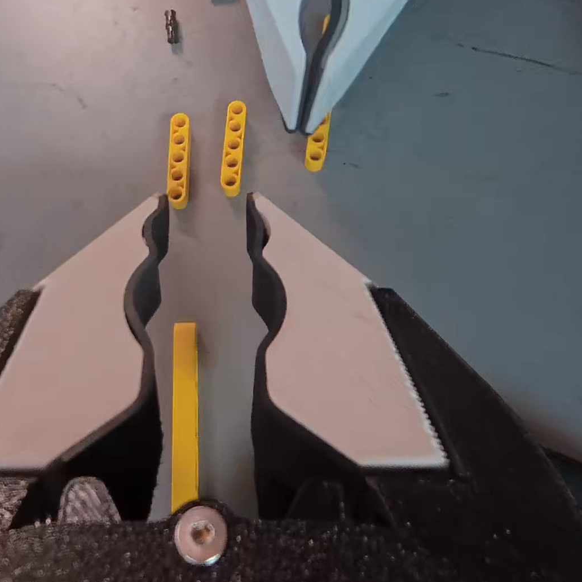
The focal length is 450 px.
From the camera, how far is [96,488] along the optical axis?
0.059m

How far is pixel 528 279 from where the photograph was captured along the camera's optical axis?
18.3 cm

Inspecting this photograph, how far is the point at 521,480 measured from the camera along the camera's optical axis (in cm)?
7.1

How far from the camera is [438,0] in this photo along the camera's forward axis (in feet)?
0.673

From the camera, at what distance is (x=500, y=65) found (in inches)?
7.89

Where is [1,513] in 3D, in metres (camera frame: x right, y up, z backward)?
(-0.037, -0.028, -0.055)

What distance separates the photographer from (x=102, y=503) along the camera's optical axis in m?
0.058

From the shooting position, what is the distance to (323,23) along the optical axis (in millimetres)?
196

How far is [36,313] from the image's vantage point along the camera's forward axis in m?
0.082

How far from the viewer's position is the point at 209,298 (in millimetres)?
171
